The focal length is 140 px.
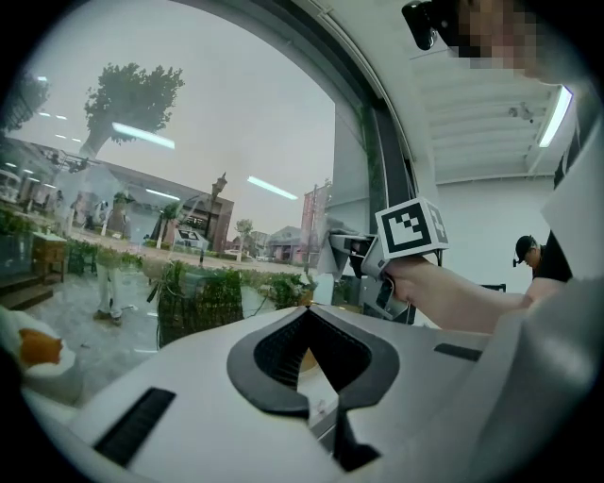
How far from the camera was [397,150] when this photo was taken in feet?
2.37

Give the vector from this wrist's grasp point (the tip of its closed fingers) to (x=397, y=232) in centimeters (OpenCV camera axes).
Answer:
(10.6, -6.0, 4.6)

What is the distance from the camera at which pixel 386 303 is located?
18.5cm

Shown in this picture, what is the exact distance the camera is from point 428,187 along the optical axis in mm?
1259

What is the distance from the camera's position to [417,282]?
0.15m

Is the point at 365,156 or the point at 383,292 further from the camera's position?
the point at 365,156

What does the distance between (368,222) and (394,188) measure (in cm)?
25.3

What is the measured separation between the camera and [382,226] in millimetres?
171

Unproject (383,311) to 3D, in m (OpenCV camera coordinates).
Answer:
(0.122, 0.113, 0.187)

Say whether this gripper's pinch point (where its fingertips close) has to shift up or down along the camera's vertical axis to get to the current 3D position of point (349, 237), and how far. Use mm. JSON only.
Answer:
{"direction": "up", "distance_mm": 55}

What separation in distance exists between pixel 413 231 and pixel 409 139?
1792 mm

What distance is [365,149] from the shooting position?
2.787 feet

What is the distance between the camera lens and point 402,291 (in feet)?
0.56

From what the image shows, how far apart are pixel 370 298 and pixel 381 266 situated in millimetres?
63

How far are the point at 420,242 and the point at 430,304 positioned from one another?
0.273ft

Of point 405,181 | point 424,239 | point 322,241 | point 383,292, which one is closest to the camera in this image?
point 424,239

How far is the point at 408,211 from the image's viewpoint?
148 millimetres

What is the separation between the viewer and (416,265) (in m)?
0.16

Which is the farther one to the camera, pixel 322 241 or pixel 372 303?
pixel 322 241

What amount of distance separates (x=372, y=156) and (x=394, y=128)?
11.05 inches

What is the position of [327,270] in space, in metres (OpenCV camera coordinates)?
(0.048, 0.068, 0.291)

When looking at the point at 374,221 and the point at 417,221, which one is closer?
the point at 417,221

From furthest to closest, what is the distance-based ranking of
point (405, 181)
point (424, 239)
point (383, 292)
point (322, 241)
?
point (405, 181) > point (322, 241) > point (383, 292) > point (424, 239)

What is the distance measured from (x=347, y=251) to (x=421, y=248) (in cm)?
12.1

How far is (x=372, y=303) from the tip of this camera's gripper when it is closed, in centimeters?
14.0

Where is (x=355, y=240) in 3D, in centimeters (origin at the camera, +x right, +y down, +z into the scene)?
(8.5, 0.4, 22.8)
